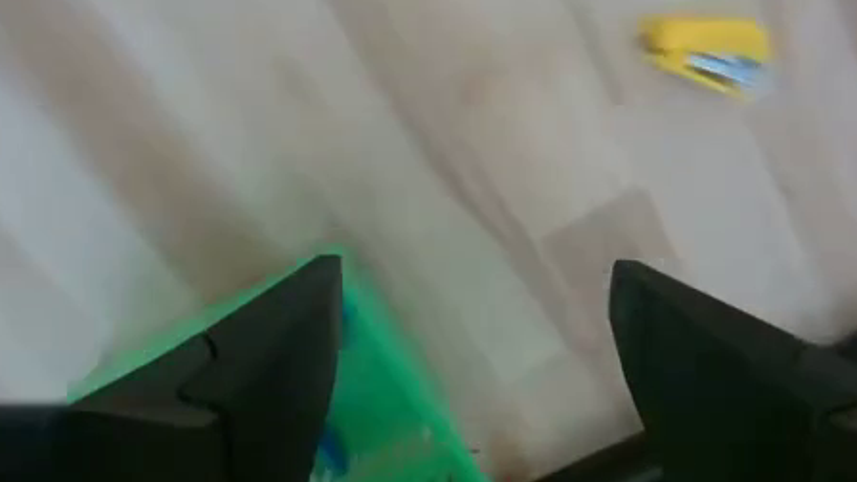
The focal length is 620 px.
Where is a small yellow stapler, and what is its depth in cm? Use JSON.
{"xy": [710, 48], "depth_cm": 20.3}
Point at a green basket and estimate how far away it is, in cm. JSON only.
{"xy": [412, 477], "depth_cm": 23.7}
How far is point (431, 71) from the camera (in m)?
0.21
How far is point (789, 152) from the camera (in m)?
0.23
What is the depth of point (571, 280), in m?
0.24
